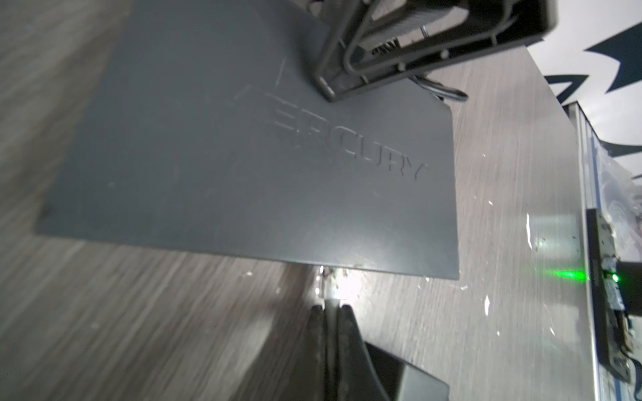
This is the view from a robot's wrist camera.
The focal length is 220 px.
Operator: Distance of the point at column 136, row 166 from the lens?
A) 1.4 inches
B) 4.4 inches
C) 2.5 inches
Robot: C
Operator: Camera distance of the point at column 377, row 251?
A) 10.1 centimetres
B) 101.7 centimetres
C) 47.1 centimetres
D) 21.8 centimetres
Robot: A
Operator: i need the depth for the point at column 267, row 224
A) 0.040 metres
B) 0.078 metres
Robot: B
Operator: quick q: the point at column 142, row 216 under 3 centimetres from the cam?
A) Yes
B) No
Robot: B
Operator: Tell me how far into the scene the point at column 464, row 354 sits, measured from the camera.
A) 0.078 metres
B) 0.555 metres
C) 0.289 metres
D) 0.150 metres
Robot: D
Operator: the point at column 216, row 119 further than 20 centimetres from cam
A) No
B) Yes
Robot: A
